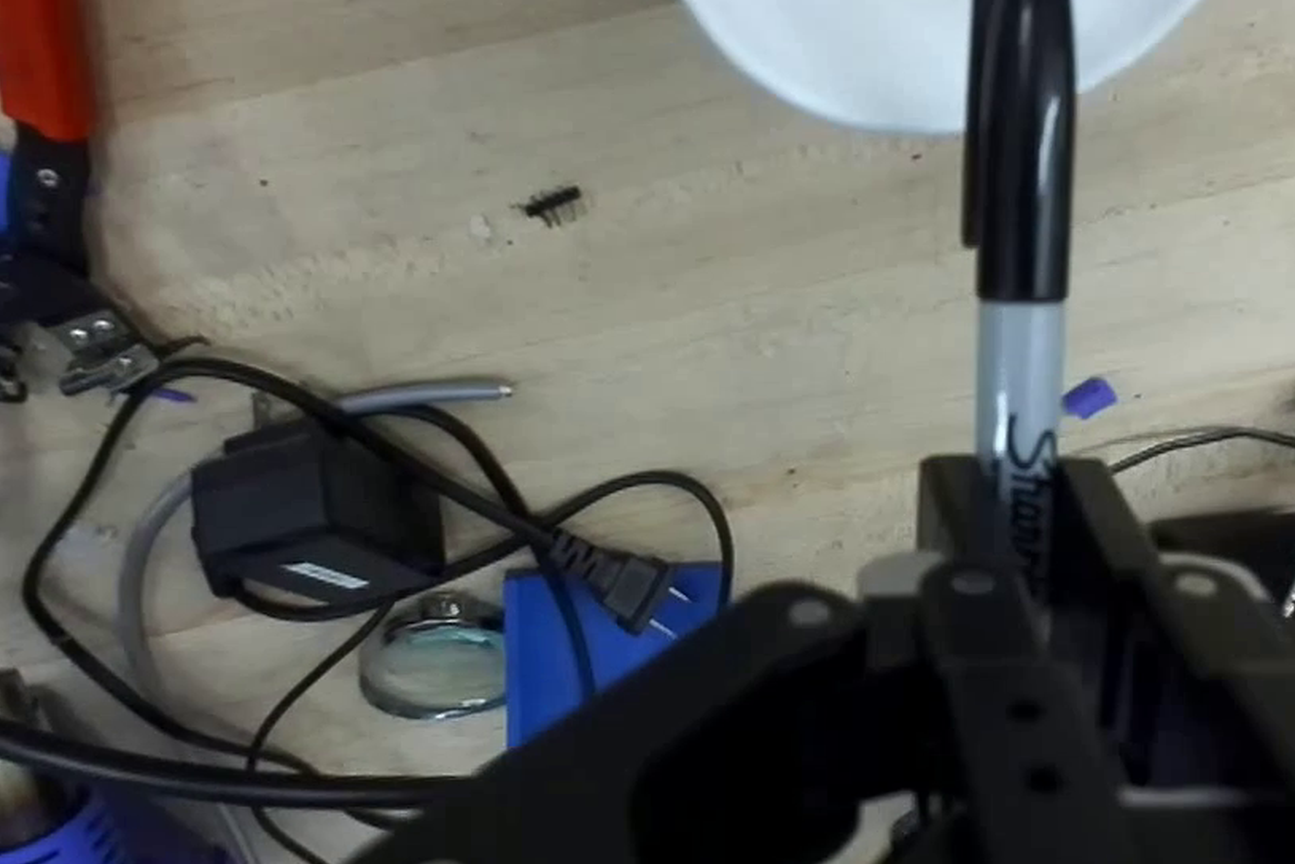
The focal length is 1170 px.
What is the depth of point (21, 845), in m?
0.329
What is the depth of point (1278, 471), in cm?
43.4
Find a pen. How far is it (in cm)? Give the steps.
Pixel: (1025, 72)
Opposite edges: (978, 255), (1068, 259)
Span in pixels = √((1068 − 978)² + (259 − 255)²) = 90 px
Real span ≈ 1.2 cm
Distance from the camera = focal length × real span ÷ span in pixels = 1170 × 1.2 ÷ 90 = 15.6 cm
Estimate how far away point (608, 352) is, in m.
0.343
